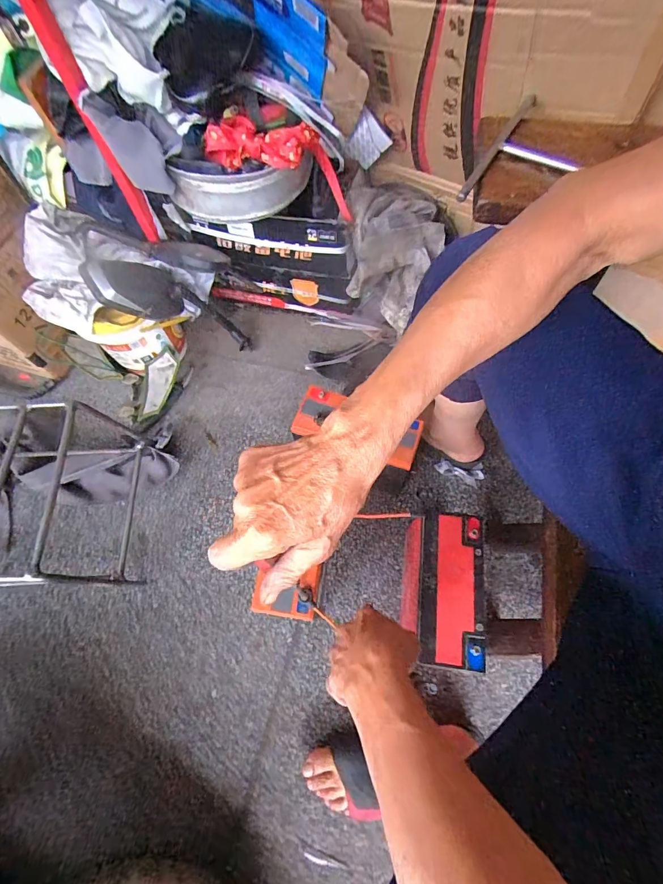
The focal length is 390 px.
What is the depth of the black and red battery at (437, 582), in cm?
54.5
